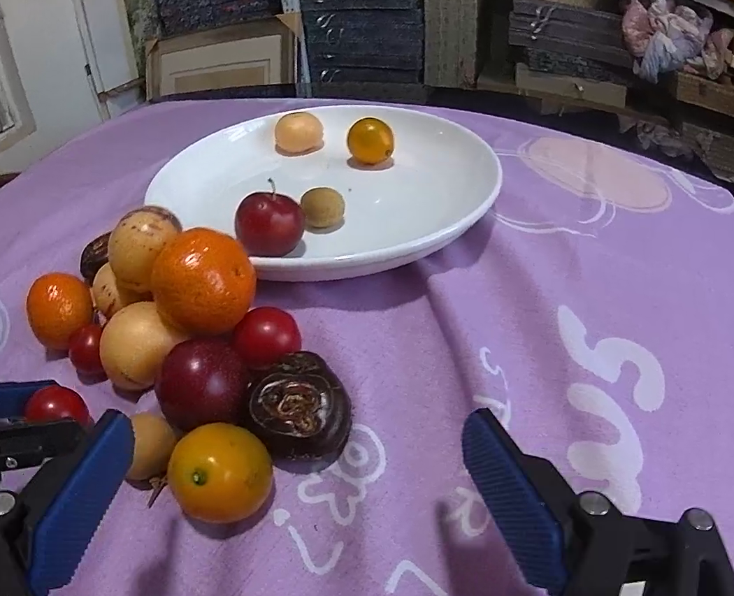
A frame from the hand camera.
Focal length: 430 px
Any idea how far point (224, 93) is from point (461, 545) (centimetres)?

76.1

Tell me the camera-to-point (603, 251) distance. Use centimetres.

26.5

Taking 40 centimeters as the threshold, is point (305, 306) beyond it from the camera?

no

